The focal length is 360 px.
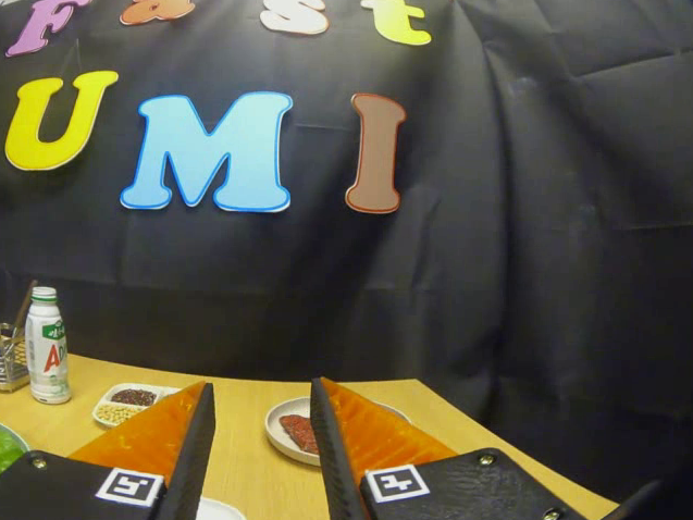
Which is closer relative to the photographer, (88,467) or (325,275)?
(88,467)

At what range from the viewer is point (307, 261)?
0.687m

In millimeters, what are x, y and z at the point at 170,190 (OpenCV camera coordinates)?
(-337, -154, 616)

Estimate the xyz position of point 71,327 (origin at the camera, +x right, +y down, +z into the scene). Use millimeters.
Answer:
(-547, 172, 555)

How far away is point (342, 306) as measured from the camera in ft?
2.328

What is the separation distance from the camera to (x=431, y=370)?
0.749 m

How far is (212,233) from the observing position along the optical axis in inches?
25.06

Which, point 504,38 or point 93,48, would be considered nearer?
point 93,48

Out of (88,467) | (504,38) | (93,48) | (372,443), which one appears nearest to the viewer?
(88,467)

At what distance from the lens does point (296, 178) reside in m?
0.679

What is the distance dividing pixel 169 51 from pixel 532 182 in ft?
3.001

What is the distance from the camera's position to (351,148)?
2.339 ft

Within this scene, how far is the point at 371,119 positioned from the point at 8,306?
0.957m

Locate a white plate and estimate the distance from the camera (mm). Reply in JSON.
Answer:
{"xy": [279, 430], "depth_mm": 413}

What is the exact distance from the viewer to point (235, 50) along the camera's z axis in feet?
2.174

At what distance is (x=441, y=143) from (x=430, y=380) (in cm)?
60.4

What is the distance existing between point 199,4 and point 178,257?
2.551 ft

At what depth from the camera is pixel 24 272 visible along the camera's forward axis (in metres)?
0.531
